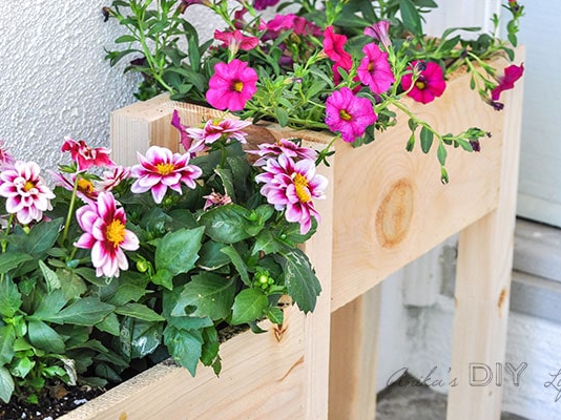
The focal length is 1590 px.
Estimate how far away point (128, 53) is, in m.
1.856
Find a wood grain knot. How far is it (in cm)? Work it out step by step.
Position in the image: (395, 214)
Edges: (386, 246), (404, 180)
Size in pixels = √((404 - 386)² + (246 - 180)²) = 68 px
Actual size ≈ 8.0 cm
Depth = focal length × actual size / size in pixels = 1590 × 8.0 / 68 = 187.1 cm
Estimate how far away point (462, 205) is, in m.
1.996
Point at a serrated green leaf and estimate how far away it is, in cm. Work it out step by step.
Position in the image: (300, 279)
Edges: (291, 248), (310, 311)
Size in pixels = √((310 - 291)² + (311 - 248)²) = 66 px
Actual size ≈ 6.2 cm
Depth = focal length × actual size / size in pixels = 1590 × 6.2 / 66 = 149.4 cm
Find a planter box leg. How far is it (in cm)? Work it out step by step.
Position in the image: (484, 290)
Edges: (469, 416), (516, 85)
Size in pixels = √((516 - 469)² + (416 - 85)²) = 334 px
Actual size ≈ 45.6 cm
Depth = focal length × actual size / size in pixels = 1590 × 45.6 / 334 = 217.1 cm
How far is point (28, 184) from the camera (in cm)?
142.6
